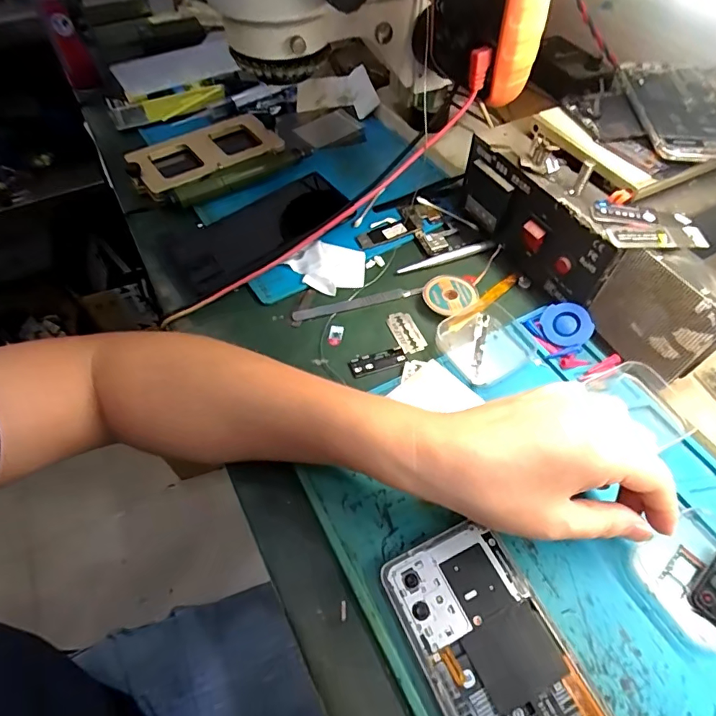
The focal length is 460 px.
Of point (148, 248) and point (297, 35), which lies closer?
point (297, 35)

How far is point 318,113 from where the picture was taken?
565 millimetres

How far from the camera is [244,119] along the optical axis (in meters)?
0.523

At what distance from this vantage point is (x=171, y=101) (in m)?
0.550

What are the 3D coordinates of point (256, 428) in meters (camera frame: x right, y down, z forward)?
(-0.059, 0.041, 0.268)

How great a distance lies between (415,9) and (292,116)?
20.9cm

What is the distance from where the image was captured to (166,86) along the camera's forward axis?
554mm

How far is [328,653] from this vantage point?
0.829ft

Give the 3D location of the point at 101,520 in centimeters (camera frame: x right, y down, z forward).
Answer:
(-58.8, 37.3, 106.5)

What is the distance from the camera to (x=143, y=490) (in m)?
1.079

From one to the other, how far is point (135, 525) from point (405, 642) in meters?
0.989

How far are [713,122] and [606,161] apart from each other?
83mm

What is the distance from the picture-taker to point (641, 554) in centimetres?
27.8

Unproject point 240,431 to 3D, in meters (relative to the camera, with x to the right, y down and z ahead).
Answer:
(-0.069, 0.043, 0.272)

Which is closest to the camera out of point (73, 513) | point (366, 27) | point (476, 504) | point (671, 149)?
point (476, 504)

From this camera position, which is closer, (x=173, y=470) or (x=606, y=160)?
(x=606, y=160)

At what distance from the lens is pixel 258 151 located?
0.497 m

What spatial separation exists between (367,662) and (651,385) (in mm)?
265

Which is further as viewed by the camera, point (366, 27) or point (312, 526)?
point (366, 27)

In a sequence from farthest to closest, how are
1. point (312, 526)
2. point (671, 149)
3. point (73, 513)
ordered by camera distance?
1. point (73, 513)
2. point (671, 149)
3. point (312, 526)

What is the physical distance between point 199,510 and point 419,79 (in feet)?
3.071

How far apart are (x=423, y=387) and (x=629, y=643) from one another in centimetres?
19.1

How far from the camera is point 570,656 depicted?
0.242 meters
